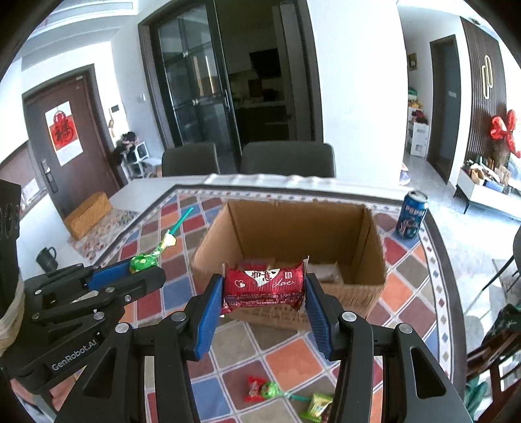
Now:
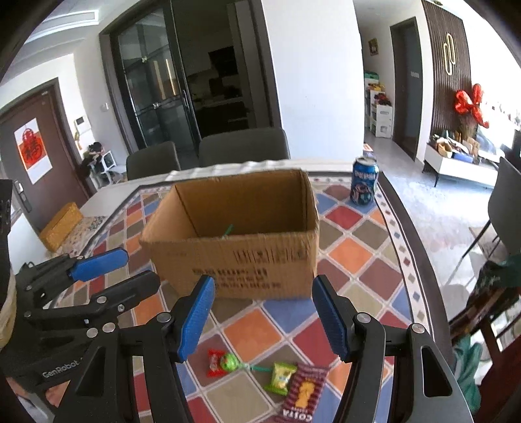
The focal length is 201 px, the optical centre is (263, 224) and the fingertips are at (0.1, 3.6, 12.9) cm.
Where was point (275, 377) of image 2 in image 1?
[313, 407]
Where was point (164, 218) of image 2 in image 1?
[215, 238]
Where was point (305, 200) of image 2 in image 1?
[366, 238]
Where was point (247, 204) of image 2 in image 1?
[303, 233]
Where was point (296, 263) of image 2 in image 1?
[356, 308]
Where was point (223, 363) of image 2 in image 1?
[265, 391]
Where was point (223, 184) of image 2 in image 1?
[282, 210]
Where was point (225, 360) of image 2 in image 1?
[267, 388]
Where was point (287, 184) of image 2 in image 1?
[349, 219]
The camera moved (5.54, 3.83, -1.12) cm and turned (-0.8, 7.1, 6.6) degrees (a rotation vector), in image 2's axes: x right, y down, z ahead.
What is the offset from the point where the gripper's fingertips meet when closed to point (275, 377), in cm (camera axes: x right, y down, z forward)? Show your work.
In image 1: (313, 407)
Lens distortion: too large to triangulate
Depth: about 20.0 cm
Right of the camera: about 1.5 cm
Down from the camera: about 19.5 cm
From the fingertips = (right, down, depth) - fingertips = (1.5, 19.5, 20.0) - (0.1, 3.6, 12.9) = (1.4, 15.9, 7.1) cm
Would closing now pinch that exact spot? no
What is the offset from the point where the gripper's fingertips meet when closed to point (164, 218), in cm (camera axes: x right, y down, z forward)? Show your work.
In image 1: (215, 238)
Lens distortion: too large to triangulate
Depth: about 29.8 cm
Right of the camera: about -16.0 cm
Down from the camera: about -1.0 cm
From the fingertips = (right, down, depth) - fingertips = (-16.0, -1.0, 29.8) - (0.1, 3.6, 12.9) = (-16.1, -4.6, 16.9) cm
Would closing now pinch that exact spot? no
